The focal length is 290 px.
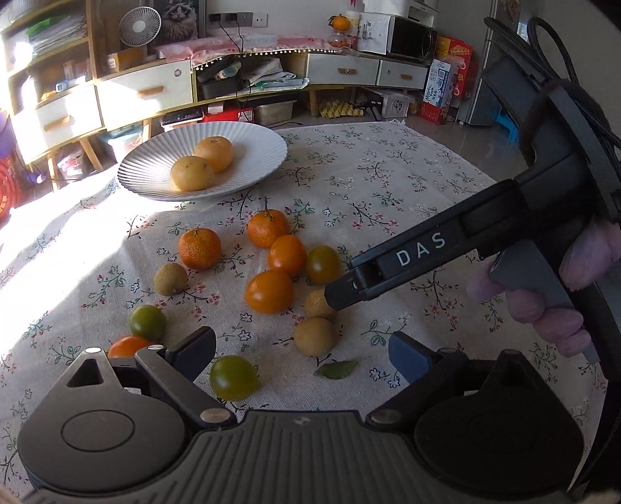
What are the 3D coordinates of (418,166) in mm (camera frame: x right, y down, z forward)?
(184, -156, 410)

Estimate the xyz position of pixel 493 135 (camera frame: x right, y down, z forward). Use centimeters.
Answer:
(154.6, -105.1, 178.2)

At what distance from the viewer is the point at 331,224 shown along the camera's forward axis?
0.919 feet

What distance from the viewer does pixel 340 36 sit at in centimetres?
123.2

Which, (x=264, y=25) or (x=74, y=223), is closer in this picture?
(x=74, y=223)

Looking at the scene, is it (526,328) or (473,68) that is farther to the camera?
(473,68)

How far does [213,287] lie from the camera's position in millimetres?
227

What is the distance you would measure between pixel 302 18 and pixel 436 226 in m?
1.663

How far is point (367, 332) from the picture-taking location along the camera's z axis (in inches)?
8.15

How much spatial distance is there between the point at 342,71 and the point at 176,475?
1.576 meters

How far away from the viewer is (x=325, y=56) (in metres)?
1.110

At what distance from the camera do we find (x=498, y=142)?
167.7 centimetres

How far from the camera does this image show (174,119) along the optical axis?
3.308 feet

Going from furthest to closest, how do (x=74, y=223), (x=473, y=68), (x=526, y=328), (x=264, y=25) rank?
(x=473, y=68) > (x=264, y=25) > (x=74, y=223) > (x=526, y=328)

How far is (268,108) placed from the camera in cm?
121.3

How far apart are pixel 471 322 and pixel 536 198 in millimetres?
157

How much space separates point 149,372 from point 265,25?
5.316 ft

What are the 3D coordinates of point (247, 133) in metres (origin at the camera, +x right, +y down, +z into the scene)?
(-0.075, -0.185, 0.369)

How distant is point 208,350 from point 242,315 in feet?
0.270

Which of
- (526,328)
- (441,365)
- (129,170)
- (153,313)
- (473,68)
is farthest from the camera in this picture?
(473,68)

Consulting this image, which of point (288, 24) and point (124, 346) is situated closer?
point (124, 346)

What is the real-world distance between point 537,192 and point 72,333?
0.998 feet

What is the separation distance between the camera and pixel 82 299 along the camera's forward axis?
0.197m
